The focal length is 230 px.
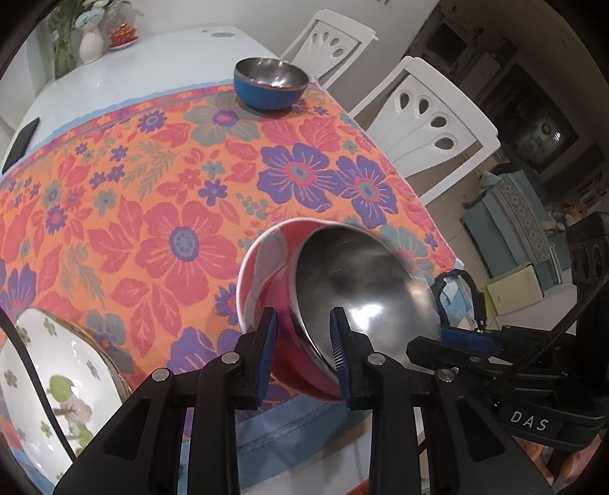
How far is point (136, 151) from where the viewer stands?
22.8 centimetres

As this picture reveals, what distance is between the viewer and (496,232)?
137.2 cm

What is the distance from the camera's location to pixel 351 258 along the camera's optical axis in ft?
0.555

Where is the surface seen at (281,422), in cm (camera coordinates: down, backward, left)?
(14.9, -16.8, 1.8)

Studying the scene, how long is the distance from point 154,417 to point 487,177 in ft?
7.204

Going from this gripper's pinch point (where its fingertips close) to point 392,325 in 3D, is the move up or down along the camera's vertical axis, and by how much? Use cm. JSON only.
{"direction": "down", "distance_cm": 2.1}

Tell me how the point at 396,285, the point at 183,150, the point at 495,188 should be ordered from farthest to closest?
the point at 495,188 → the point at 183,150 → the point at 396,285

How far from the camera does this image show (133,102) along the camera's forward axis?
0.262 meters

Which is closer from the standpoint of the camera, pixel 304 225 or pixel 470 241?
pixel 304 225

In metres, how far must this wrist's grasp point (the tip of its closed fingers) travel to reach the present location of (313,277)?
0.035

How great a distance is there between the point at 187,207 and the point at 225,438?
0.226 m

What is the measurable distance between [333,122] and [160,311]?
374 mm

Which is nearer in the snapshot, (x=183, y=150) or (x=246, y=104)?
(x=183, y=150)

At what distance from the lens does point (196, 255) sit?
0.675ft

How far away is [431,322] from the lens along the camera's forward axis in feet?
0.488

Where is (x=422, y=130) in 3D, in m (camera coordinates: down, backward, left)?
(-0.330, -0.498, -0.321)

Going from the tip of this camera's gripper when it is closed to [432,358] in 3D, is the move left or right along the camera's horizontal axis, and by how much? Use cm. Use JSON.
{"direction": "right", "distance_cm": 7.8}

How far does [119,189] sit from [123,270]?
10.3 cm

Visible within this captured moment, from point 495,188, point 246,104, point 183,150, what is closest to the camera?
point 183,150

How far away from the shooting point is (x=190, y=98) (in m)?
0.295

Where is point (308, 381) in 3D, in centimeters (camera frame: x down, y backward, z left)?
(7.6, -12.5, -0.4)

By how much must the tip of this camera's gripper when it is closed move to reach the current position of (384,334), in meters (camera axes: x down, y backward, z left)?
(0.028, -0.035, -0.064)

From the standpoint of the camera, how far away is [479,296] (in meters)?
0.267

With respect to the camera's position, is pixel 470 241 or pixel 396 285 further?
pixel 470 241

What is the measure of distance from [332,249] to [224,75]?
17.92 inches

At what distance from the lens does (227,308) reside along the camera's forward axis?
0.196m

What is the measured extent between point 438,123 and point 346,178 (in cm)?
42.1
